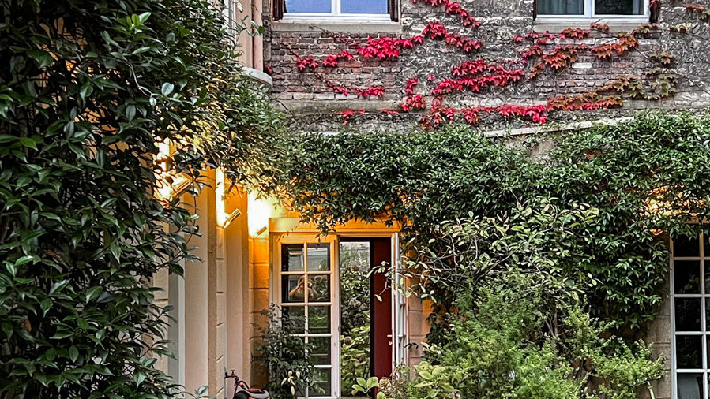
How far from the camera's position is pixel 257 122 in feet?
21.9

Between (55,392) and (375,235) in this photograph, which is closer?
(55,392)

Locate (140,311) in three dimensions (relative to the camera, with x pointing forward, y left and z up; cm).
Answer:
(318, 68, -36)

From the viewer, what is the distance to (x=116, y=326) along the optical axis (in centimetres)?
303

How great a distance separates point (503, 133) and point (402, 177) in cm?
122

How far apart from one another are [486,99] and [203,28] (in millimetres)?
7137

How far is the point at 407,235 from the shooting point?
10.2 metres

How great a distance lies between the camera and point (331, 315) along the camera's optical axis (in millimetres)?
11202

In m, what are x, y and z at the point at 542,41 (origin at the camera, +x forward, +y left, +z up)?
(10.94, -2.07, 1.74)

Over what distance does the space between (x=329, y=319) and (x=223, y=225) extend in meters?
3.05

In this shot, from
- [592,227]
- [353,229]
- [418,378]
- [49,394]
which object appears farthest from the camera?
[353,229]

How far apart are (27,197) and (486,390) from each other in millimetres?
5694

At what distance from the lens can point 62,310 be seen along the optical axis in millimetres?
2888

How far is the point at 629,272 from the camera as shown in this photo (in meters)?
9.68

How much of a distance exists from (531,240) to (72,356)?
6358 mm

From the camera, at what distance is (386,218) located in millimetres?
10202

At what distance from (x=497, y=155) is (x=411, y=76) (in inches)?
60.6

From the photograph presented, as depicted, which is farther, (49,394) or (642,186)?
(642,186)

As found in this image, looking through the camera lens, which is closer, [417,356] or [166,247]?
[166,247]

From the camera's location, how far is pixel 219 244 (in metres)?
8.51

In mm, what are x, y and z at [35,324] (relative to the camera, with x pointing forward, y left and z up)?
(2903, 913, -362)

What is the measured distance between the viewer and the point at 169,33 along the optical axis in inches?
131

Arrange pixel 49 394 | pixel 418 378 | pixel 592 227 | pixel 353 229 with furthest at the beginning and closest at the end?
pixel 353 229
pixel 592 227
pixel 418 378
pixel 49 394
